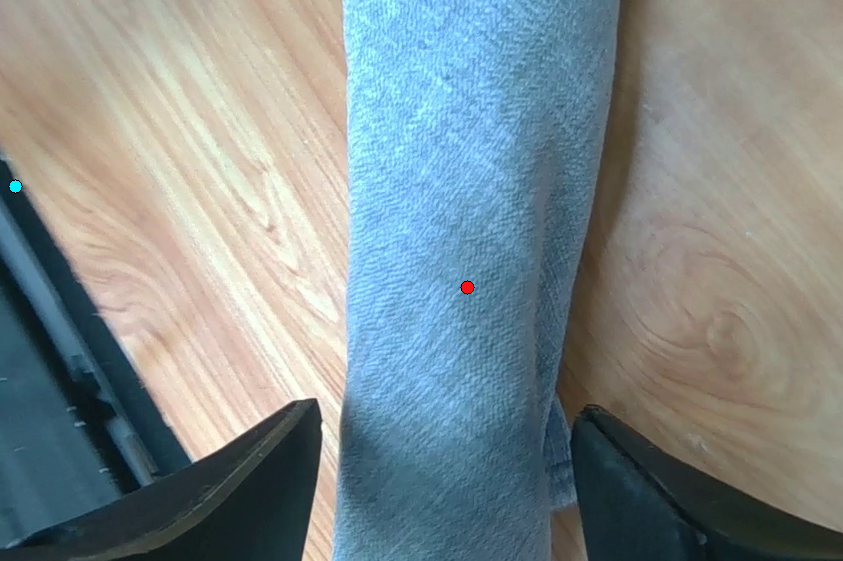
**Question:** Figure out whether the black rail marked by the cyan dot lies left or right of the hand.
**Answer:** I'm going with left.

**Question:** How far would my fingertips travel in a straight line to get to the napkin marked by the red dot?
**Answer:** Distance is 3.4 centimetres.

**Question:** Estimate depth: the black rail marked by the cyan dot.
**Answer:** 25.0 centimetres or so.

